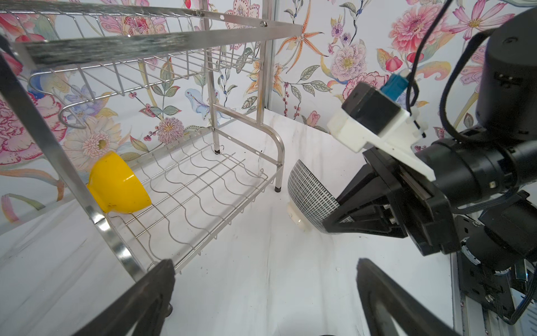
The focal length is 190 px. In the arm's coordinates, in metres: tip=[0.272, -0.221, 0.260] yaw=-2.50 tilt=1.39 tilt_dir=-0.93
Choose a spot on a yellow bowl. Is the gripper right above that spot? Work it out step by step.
Yellow bowl: pixel (118, 191)
Where the gripper would land: below the image
Error right in the image ≈ -0.221 m
Error up in the image ≈ 0.167 m
Image right, in the arm's axes = (cos(yaw), sin(yaw)) = (cos(-2.50), sin(-2.50)) = (-0.801, -0.598)
Image up, in the arm's axes = (-sin(yaw), cos(yaw)) = (0.598, -0.801)
Move = error right · image right + error up · image up = -0.221 · (-0.801, -0.598) + 0.167 · (0.598, -0.801) = (0.277, -0.002) m
Target = tip + move = (0.272, -0.221) + (0.277, -0.002) = (0.549, -0.223) m
Length of the move = √(0.277² + (-0.002)²) = 0.277 m
Lined up (within 0.02 m)? 0.277 ≥ 0.02, so no
